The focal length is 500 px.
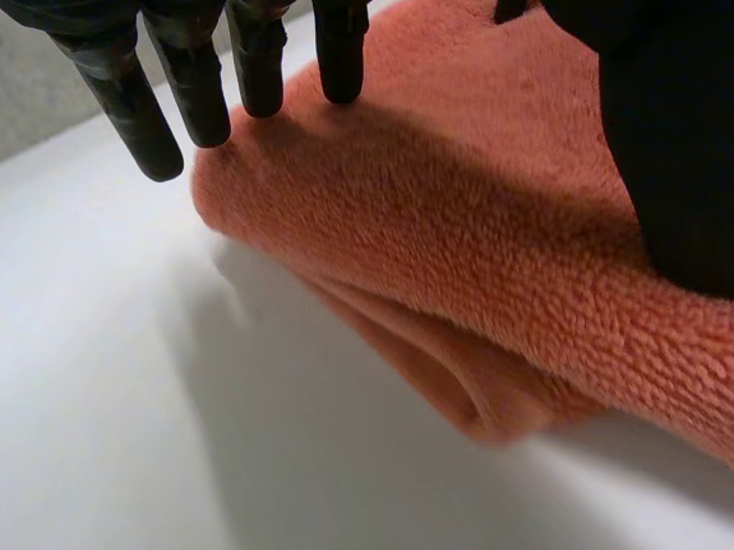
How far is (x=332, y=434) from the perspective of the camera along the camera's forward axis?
150 mm

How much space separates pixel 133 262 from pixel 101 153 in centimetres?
23.0

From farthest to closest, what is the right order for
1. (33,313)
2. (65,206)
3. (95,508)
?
1. (65,206)
2. (33,313)
3. (95,508)

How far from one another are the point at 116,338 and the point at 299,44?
0.411 meters

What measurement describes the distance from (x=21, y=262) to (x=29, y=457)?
0.164 meters

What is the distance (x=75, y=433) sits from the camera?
16.9 cm

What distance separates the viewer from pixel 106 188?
1.129 feet

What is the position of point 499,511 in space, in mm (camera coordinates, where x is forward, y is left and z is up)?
(125, -34, -60)

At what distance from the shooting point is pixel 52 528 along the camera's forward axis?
0.472 feet

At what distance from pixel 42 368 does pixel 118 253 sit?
77mm

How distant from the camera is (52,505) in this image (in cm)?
14.9

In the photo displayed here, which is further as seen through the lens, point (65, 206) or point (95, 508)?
point (65, 206)

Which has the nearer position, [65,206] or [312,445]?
[312,445]

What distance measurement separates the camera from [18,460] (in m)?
0.166

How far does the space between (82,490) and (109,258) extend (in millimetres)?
138

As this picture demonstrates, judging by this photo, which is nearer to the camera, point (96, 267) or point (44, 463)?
point (44, 463)

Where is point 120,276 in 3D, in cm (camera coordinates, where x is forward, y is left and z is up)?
(24.0, 11.9, -0.1)

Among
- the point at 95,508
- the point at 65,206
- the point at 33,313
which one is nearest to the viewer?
the point at 95,508

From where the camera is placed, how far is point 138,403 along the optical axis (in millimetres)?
174

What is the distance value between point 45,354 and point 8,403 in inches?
0.99

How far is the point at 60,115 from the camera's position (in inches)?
22.08

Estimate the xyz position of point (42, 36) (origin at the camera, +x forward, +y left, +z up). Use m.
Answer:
(0.526, 0.342, 0.252)

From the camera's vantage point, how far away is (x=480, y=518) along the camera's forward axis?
0.125 metres
